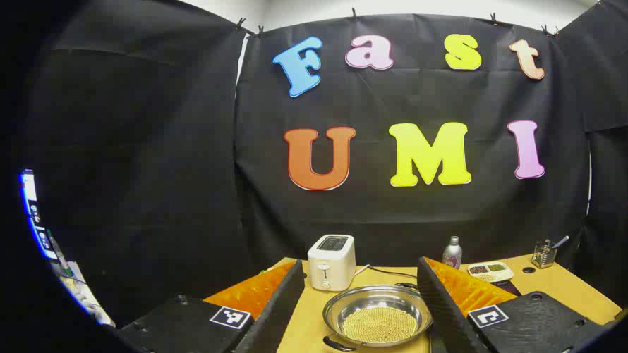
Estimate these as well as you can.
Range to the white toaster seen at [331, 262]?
Around 59.2 centimetres
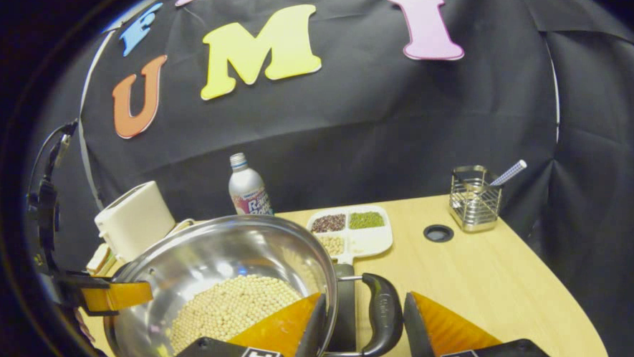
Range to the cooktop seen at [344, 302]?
Around 20.8 centimetres
